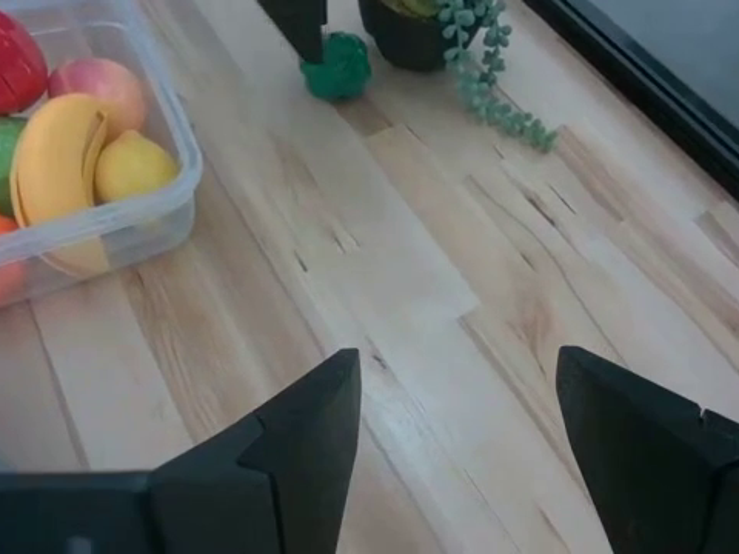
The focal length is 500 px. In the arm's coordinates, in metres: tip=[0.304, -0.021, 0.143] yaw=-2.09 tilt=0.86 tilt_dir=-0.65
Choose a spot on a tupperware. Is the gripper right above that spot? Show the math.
Tupperware: at (154, 200)
Going straight down, the gripper lands at: (387, 468)
Error right in the image ≈ -0.118 m
Error up in the image ≈ 0.105 m
Image right, in the arm's axes = (cos(yaw), sin(yaw)) = (cos(-2.09), sin(-2.09)) = (-0.496, -0.868)
Image up, in the arm's axes = (-sin(yaw), cos(yaw)) = (0.868, -0.496)
Move = error right * image right + error up * image up = -0.118 * (-0.496, -0.868) + 0.105 * (0.868, -0.496) = (0.150, 0.050) m
Goal = tip + move = (0.304, -0.021) + (0.150, 0.050) = (0.454, 0.029) m
Length of the move = sqrt(0.150^2 + 0.050^2) = 0.158 m
Lined up (within 0.02 m)? 0.158 >= 0.02, so no
